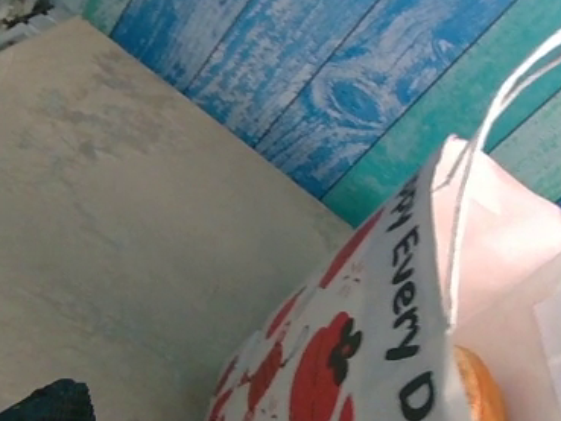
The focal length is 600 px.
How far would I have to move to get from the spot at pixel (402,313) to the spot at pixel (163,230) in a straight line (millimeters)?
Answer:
The spot at pixel (402,313) and the spot at pixel (163,230) sit about 323 millimeters from each other.
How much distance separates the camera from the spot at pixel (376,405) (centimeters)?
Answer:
The spot at pixel (376,405) is at a depth of 20.9 centimeters.
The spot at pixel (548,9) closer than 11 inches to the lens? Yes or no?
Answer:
no
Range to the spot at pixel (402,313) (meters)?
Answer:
The spot at pixel (402,313) appears at a camera distance of 0.222 meters.
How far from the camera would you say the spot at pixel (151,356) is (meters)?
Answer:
The spot at pixel (151,356) has a depth from the camera of 0.434 meters.
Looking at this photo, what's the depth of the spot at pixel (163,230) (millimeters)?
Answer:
Measured from the camera, the spot at pixel (163,230) is 512 millimeters away.
